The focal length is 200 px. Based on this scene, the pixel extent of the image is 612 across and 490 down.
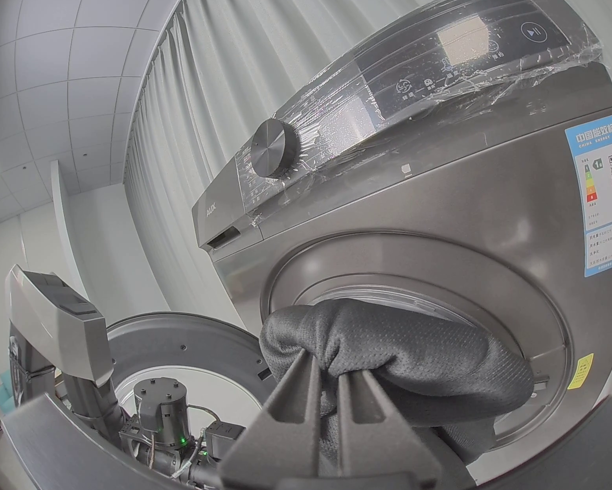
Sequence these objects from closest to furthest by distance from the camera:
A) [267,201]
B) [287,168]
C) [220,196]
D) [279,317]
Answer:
[279,317] < [287,168] < [267,201] < [220,196]

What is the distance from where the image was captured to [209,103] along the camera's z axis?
3.215 feet

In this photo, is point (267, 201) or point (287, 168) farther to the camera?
point (267, 201)

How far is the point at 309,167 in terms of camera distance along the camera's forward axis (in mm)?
176

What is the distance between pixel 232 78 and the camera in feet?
2.773

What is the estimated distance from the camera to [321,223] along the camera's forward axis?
0.200 m

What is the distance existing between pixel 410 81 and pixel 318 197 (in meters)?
0.124

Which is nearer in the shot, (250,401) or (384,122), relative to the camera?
(384,122)

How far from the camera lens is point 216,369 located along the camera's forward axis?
0.995 ft

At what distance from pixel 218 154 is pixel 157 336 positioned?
3.497ft

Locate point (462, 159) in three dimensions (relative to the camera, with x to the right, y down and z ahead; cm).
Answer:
(10.5, -5.8, 10.7)

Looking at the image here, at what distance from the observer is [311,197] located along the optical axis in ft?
0.640

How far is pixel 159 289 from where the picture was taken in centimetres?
330.5

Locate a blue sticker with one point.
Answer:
(604, 190)

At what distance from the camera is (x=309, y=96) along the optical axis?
6.41 inches

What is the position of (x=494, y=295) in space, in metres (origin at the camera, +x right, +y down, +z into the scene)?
(0.157, 0.045, 0.128)

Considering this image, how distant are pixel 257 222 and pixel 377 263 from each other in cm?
15.5

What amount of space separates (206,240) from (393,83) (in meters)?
0.368
